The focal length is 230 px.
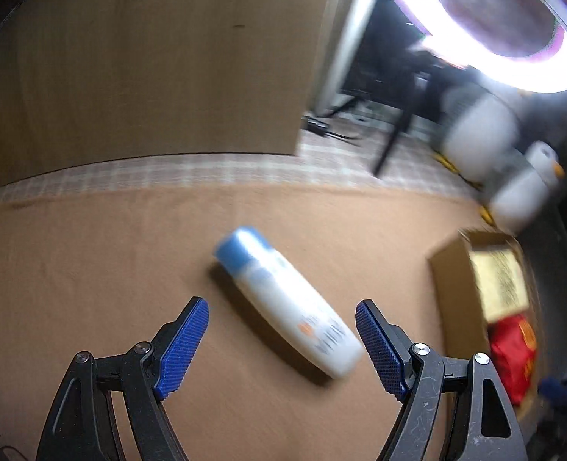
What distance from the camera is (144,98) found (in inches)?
7.41

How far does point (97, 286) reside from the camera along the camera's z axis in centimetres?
16.3

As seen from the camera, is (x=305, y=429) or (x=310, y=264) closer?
(x=305, y=429)

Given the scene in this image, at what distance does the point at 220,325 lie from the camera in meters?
0.174

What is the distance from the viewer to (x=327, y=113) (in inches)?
13.39

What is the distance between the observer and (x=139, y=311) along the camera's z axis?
16.4cm

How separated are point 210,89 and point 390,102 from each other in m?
0.246

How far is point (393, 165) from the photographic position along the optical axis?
12.65 inches

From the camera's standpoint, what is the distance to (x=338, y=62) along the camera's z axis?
25.9 cm

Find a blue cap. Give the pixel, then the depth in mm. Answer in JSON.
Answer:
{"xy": [242, 250], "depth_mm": 179}

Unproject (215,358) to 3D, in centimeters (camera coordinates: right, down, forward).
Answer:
(-5.4, 10.1, 16.0)

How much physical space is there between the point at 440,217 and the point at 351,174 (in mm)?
149

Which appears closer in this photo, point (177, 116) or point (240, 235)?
point (240, 235)

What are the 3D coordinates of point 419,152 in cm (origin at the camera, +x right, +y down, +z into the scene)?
(25.2, -14.5, 36.3)

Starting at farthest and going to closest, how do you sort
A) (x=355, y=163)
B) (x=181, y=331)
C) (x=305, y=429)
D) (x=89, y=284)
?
(x=355, y=163), (x=89, y=284), (x=305, y=429), (x=181, y=331)

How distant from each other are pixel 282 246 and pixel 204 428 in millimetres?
179

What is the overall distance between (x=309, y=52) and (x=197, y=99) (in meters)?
0.126

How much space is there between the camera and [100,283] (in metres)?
0.165
